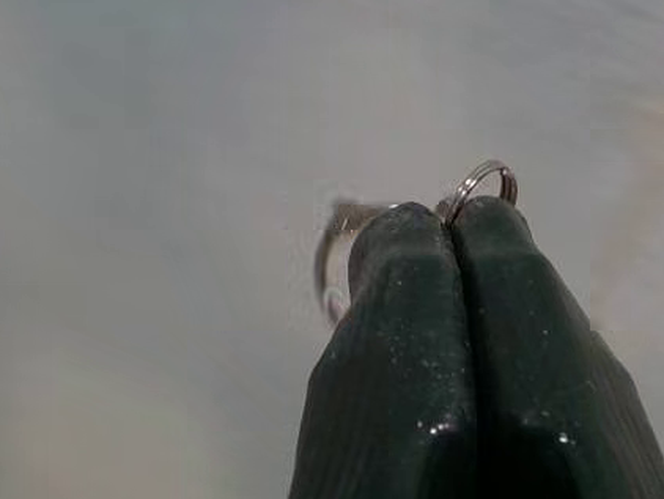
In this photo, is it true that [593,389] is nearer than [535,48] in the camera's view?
Yes

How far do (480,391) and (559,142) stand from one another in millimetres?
227

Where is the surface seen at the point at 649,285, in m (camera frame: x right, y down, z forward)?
(0.147, 0.017, 0.287)

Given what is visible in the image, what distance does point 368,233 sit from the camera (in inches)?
3.48

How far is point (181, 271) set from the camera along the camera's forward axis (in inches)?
15.33

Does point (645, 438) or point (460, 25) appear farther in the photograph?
point (460, 25)

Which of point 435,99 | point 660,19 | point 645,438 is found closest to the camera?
point 645,438

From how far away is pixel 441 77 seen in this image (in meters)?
0.268

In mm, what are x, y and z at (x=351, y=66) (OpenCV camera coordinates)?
(9, -82, 280)

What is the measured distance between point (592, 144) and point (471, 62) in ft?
0.204

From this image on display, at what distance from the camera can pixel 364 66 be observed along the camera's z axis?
278 millimetres

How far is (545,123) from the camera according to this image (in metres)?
0.262

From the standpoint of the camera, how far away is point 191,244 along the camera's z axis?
374 millimetres

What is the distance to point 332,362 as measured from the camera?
0.065 m

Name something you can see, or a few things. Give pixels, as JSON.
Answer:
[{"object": "thin silver metal key ring", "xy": [482, 184]}]

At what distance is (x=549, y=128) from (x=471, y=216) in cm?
19.6

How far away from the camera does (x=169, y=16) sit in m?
0.299

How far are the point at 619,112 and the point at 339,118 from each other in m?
0.124
